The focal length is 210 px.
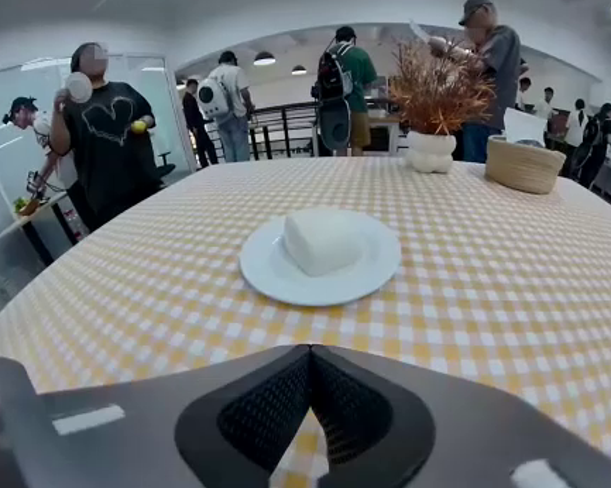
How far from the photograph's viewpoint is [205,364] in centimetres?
12.4

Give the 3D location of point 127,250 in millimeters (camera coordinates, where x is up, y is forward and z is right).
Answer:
(-11, 252, -250)

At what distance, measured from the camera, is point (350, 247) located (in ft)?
0.62

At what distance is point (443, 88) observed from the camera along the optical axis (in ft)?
0.95

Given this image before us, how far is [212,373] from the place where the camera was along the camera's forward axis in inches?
2.74

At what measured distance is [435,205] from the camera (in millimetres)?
281

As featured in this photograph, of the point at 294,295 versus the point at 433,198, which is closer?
the point at 294,295

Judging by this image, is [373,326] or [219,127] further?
[219,127]

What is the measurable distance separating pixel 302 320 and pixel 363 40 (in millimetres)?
4911

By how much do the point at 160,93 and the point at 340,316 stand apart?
176.89 inches

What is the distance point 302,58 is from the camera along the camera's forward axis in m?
3.55

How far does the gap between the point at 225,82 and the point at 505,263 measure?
2.63 meters

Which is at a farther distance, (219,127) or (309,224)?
(219,127)

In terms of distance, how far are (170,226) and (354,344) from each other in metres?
0.31

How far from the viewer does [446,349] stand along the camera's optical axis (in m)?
0.12

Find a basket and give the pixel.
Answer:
[525,164]

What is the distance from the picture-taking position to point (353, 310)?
0.15 metres

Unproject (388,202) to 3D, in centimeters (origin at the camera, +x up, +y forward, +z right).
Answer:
(6.1, 29.8, 12.3)
